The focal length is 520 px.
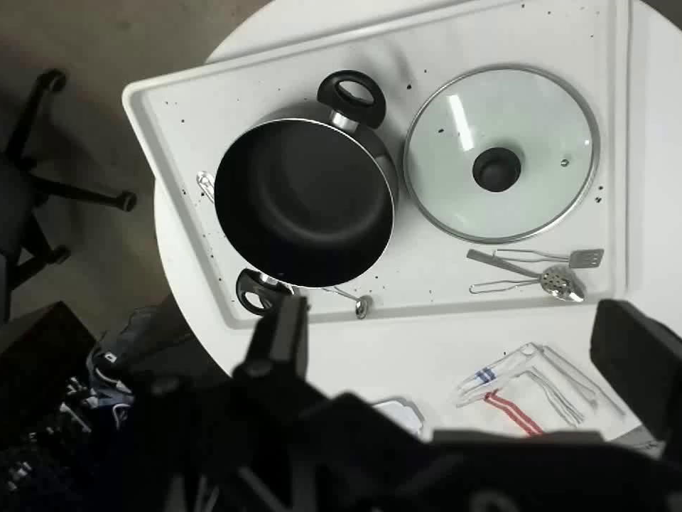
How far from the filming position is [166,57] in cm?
142.1

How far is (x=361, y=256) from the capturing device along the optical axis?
0.772 m

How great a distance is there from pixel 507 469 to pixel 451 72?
2.077ft

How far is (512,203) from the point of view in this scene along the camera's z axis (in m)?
0.726

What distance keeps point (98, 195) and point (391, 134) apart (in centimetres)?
126.9

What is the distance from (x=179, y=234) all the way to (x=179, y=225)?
43 millimetres

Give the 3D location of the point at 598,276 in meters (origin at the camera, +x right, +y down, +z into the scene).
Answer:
(0.379, 0.031, 0.759)

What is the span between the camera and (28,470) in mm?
1401

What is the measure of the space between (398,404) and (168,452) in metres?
0.945

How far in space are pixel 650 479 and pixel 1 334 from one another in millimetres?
2140

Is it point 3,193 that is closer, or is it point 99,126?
point 3,193

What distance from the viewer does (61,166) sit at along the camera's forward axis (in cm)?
169.0

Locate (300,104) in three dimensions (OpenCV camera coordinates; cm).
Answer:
(-5.3, -20.3, 70.0)

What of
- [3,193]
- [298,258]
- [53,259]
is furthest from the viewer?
[53,259]

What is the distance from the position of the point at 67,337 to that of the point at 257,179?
1458mm

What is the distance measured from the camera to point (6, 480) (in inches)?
54.70

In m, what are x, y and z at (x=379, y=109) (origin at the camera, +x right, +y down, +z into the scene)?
(0.044, -0.167, 0.594)

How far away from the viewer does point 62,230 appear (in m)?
1.853

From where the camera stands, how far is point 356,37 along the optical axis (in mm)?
640

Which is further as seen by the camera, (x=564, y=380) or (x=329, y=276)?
(x=564, y=380)

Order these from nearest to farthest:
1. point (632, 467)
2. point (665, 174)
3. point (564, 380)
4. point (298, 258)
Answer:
point (632, 467) → point (665, 174) → point (298, 258) → point (564, 380)

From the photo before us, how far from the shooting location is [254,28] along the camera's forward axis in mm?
668

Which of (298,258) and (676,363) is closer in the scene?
(676,363)
